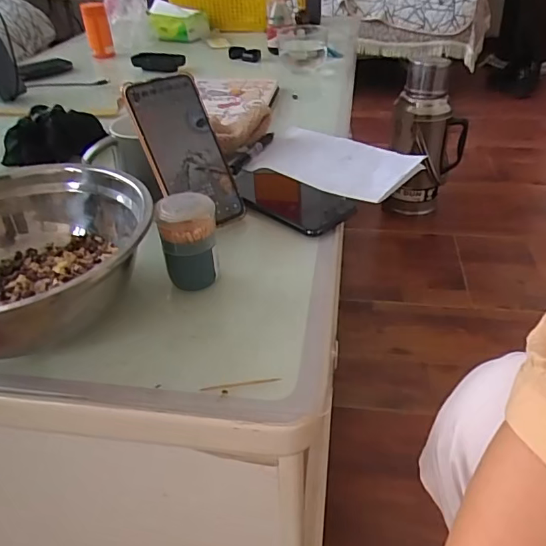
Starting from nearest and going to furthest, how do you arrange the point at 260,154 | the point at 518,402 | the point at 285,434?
the point at 518,402 < the point at 285,434 < the point at 260,154

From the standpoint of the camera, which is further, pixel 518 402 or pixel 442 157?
pixel 442 157

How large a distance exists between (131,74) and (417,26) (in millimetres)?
1259

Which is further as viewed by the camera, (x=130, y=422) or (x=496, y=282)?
(x=496, y=282)

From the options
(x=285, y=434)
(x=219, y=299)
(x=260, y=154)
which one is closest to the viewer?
(x=285, y=434)

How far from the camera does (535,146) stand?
170.1 cm

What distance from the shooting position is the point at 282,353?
1.199 ft

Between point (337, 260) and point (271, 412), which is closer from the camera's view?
point (271, 412)

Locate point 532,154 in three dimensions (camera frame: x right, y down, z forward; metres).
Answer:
(0.878, -0.400, 1.657)

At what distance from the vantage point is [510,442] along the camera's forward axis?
22.9 centimetres

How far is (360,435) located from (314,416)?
0.551m

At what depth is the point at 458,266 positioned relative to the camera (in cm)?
119.5

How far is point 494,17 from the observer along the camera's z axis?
2221 millimetres

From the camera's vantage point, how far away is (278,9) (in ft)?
3.531

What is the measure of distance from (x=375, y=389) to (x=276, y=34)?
2.510ft

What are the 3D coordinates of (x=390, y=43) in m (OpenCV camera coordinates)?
(0.459, -0.896, 1.913)

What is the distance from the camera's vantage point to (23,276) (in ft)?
1.292

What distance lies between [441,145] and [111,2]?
0.871 meters

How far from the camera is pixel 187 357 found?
36.0 centimetres

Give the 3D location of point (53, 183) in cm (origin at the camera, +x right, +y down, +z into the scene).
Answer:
(-20.6, -8.4, 46.0)

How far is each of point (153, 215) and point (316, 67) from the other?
2.229 ft

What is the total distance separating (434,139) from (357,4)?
3.210 feet

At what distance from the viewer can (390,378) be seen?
0.928 metres
